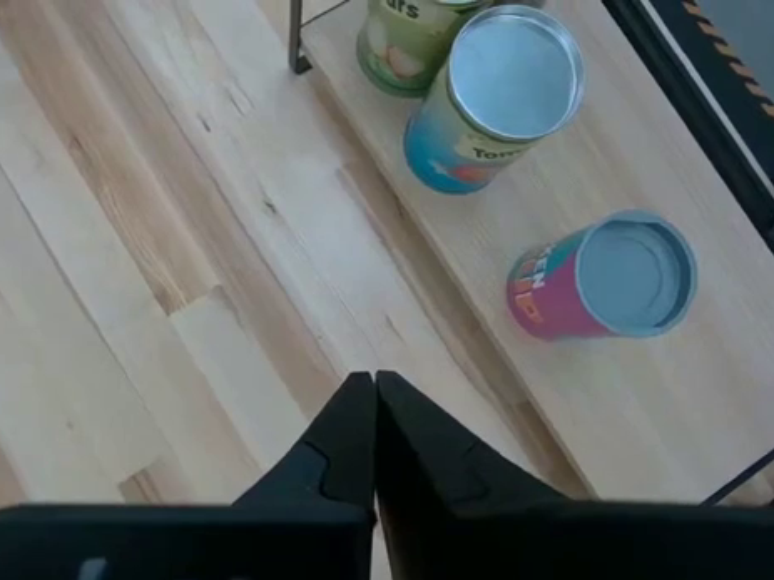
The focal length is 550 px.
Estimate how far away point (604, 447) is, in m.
0.348
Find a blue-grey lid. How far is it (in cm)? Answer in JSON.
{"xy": [634, 259], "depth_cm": 27.9}
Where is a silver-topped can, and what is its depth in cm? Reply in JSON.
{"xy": [507, 89], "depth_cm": 26.4}
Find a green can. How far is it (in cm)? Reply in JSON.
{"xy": [410, 27], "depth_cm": 29.3}
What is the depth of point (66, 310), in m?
0.374
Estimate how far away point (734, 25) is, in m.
1.334
